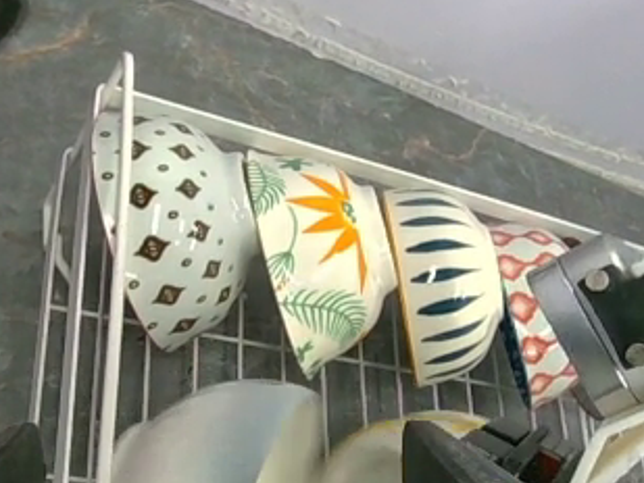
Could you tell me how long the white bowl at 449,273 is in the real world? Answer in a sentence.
From one end to the other, the white bowl at 449,273 is roughly 9.6 centimeters.
